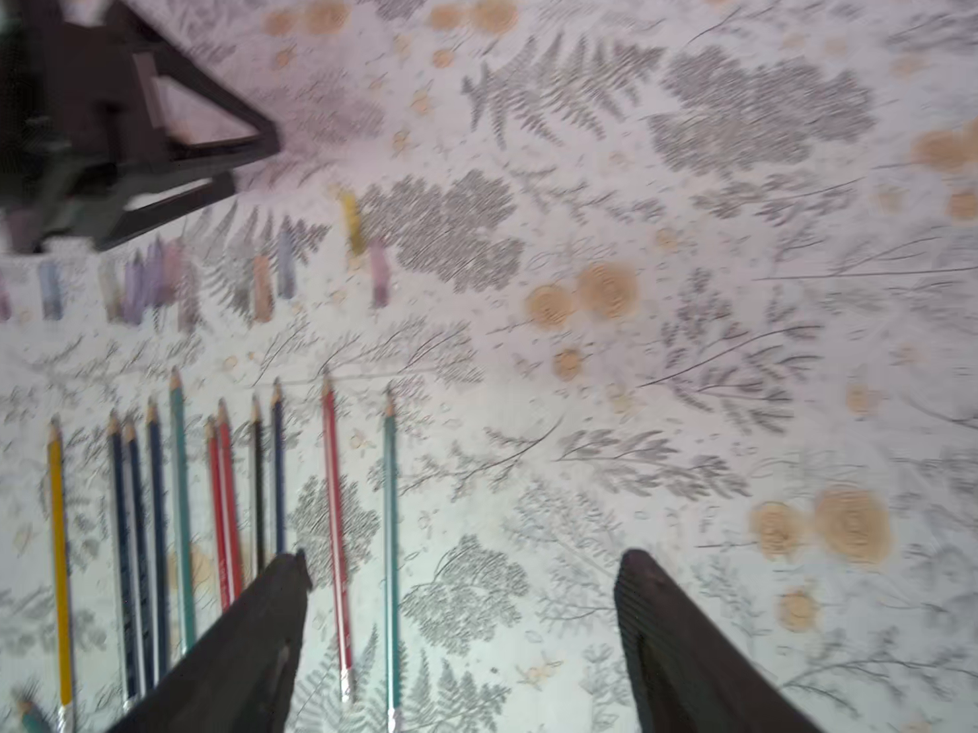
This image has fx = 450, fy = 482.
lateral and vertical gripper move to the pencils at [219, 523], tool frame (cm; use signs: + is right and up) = [-15.4, -14.2]
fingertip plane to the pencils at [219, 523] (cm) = 13.9
